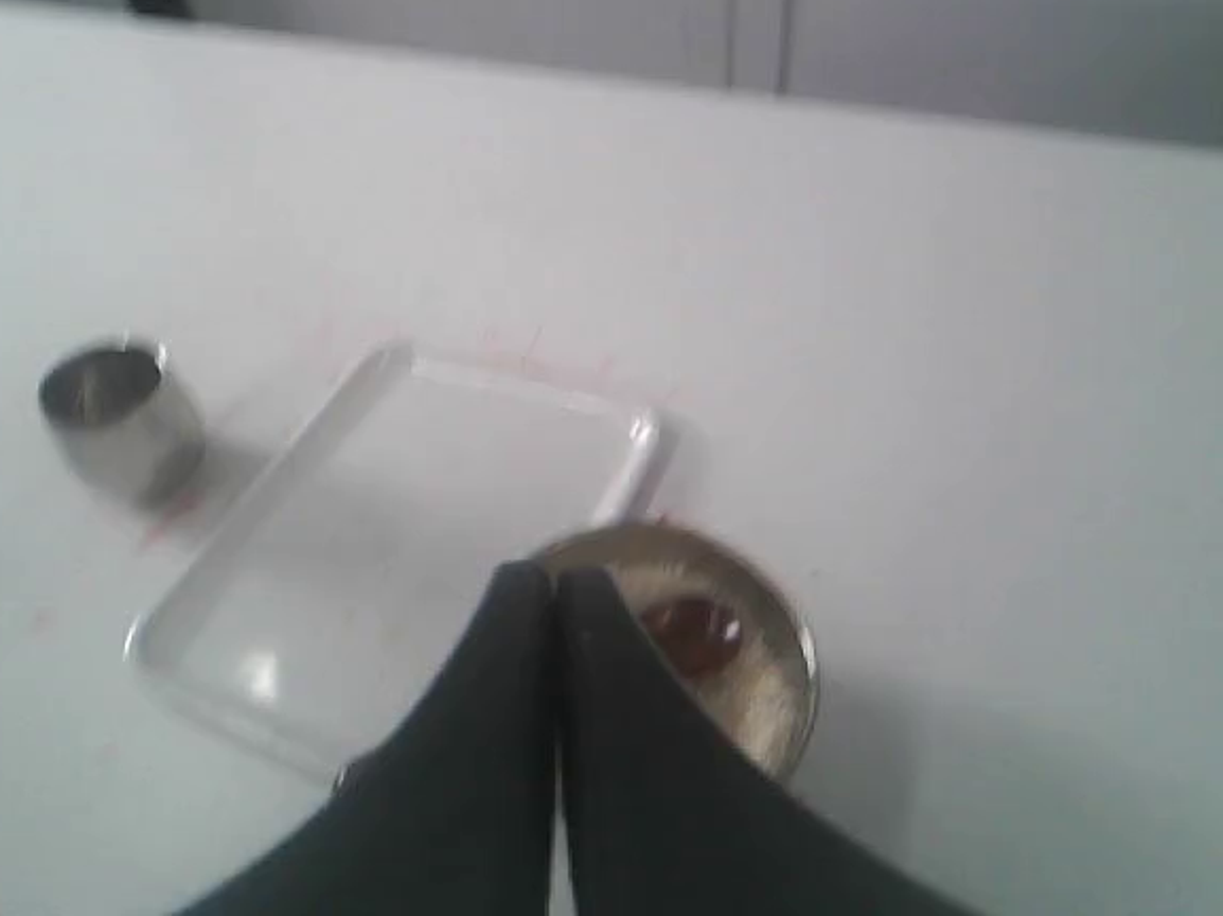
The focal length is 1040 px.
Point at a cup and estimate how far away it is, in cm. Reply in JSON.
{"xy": [123, 414], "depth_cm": 55.4}
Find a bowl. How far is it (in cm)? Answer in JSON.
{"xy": [783, 645], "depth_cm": 44.4}
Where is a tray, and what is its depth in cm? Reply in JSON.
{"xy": [386, 545], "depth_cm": 56.1}
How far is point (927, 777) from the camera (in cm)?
44.9
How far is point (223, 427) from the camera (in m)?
0.637
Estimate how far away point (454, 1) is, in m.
1.324
